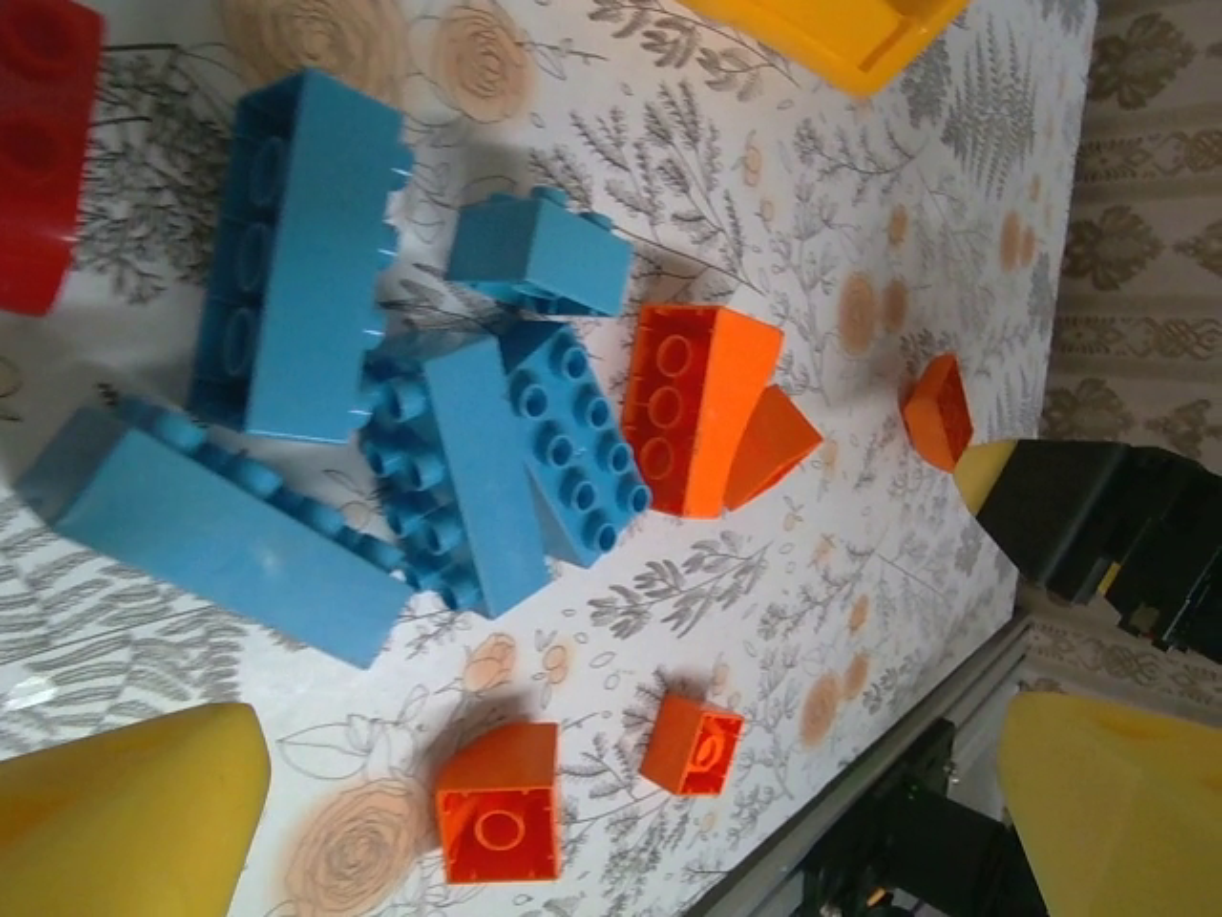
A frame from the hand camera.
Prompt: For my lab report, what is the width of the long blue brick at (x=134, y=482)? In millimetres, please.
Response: 24 millimetres

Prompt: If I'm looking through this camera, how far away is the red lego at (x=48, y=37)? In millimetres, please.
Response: 108 millimetres

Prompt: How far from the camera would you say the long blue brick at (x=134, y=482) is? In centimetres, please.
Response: 12 centimetres

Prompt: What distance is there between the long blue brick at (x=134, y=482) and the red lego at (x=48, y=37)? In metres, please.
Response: 0.07 metres

